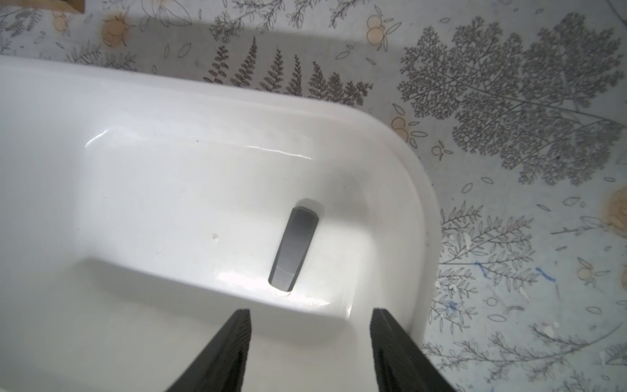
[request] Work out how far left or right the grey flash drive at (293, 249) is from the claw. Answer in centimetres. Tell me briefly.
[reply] Estimate: 1.3 cm left.
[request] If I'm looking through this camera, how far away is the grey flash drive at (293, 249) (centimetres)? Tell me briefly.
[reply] 15.0 cm.
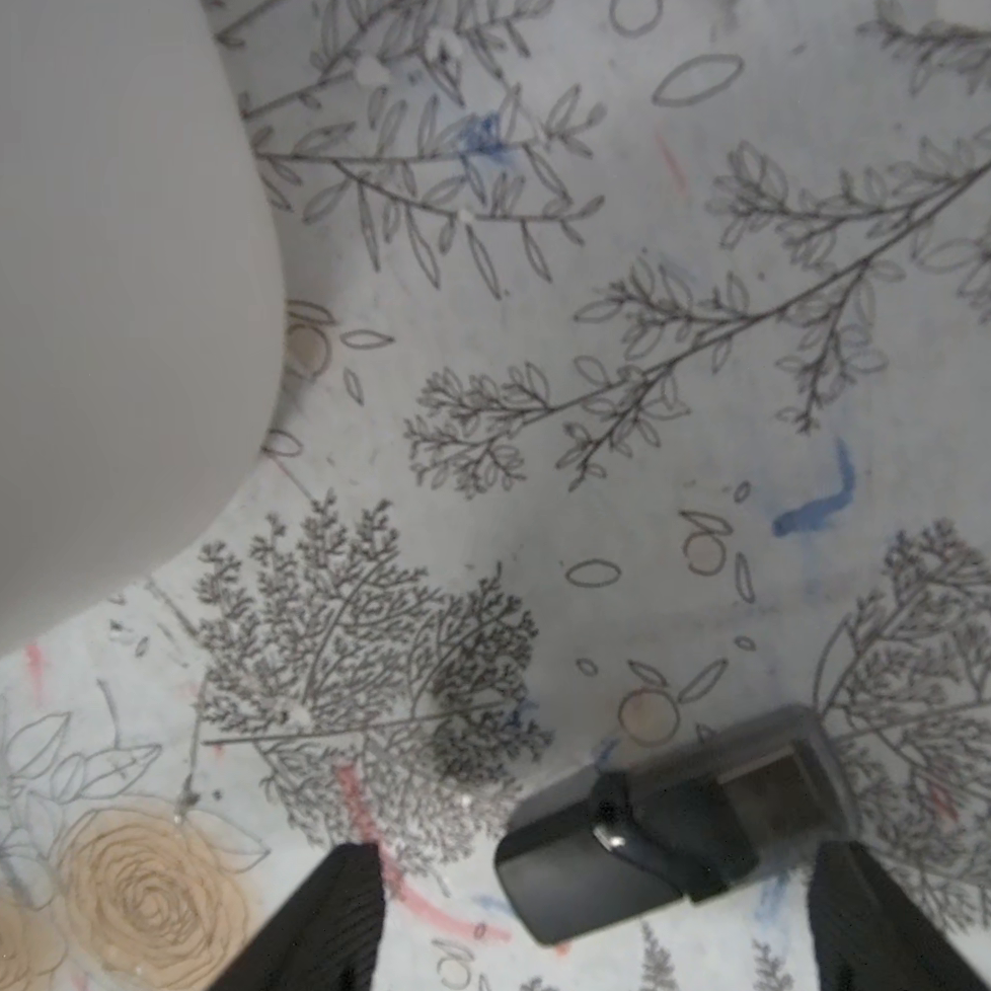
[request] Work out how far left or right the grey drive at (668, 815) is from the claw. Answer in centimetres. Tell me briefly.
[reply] Estimate: 1.0 cm right.
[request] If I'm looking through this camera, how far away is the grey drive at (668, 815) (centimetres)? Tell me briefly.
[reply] 9.8 cm.
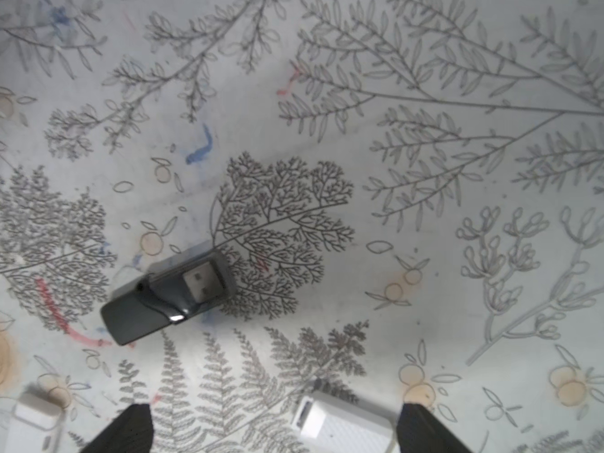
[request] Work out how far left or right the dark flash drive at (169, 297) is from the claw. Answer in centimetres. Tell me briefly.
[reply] Estimate: 4.1 cm left.
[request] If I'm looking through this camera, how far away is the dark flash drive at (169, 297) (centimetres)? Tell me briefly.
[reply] 11.5 cm.
